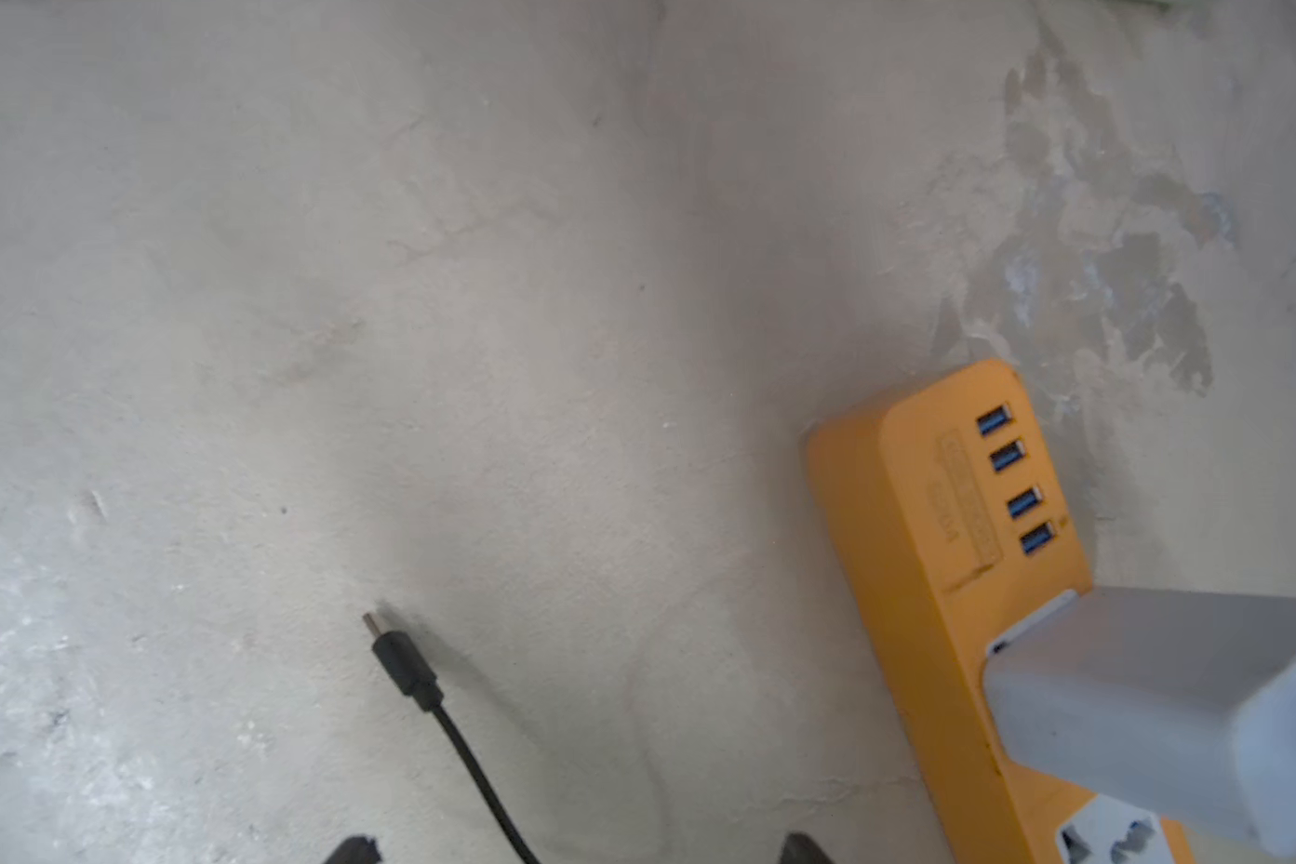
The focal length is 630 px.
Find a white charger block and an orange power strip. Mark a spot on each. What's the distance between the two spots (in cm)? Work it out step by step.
White charger block: at (1161, 698), depth ≈ 12.4 cm
Orange power strip: at (932, 470), depth ≈ 15.9 cm
Gap across the image ≈ 5.2 cm
Depth gap = 15.9 - 12.4 = 3.5 cm
Straight-line distance = √(gap across the image² + depth gap²) = √(5.2² + 3.5²) = 6.3 cm
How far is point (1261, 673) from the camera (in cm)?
11.7
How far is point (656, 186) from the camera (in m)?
0.175
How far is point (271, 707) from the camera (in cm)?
14.5
